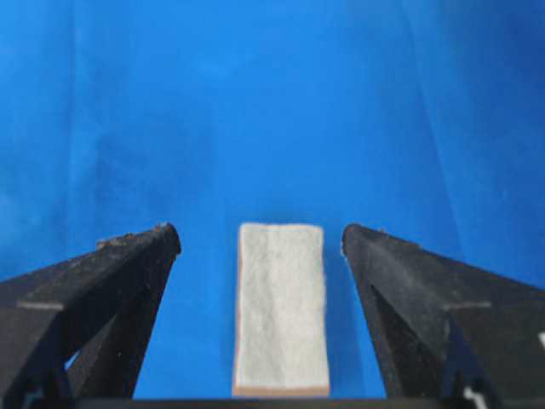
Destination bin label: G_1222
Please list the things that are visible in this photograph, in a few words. A rectangular block, a cloth, two gripper fingers
As seen in the photo, which lies farther from the camera: the spot at pixel (276, 82) or the point seen at (280, 308)? Comparing the point seen at (280, 308) and the spot at pixel (276, 82), the more distant object is the spot at pixel (276, 82).
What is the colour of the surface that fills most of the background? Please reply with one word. Blue
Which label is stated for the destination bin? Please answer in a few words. G_1222
What's the camera-distance offset of the spot at pixel (333, 244) beyond the spot at pixel (490, 291)? The depth offset of the spot at pixel (333, 244) relative to the spot at pixel (490, 291) is 11.7 inches.
Tell me how far into the scene the spot at pixel (462, 275) sits, measured from the camera. From where the picture was taken, the spot at pixel (462, 275) is about 3.9 inches away.
farther from camera: the spot at pixel (356, 383) or the spot at pixel (291, 118)? Of the spot at pixel (356, 383) and the spot at pixel (291, 118), the more remote from the camera is the spot at pixel (291, 118).
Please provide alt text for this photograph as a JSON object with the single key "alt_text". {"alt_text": "A pale rectangular object lies between two dark gripper fingers."}
